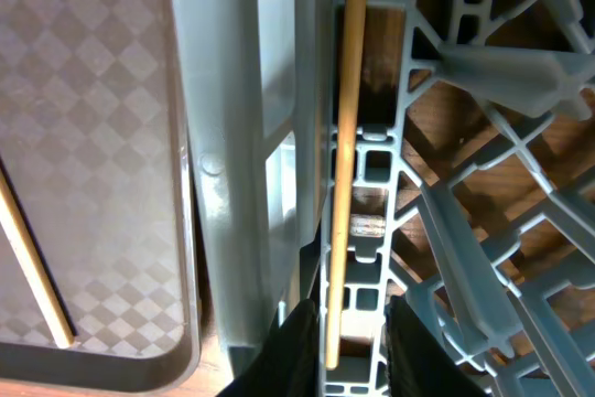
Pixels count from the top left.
[request] Along the horizontal axis of the image, is the dishwasher rack at pixel x=233, y=165 left or right of the chopstick at pixel x=346, y=165?
[reply] left
[request] If the chopstick at pixel x=346, y=165 stays put, does the dishwasher rack at pixel x=233, y=165 need a nudge closer to the camera or farther from the camera to meet it?
[reply] farther
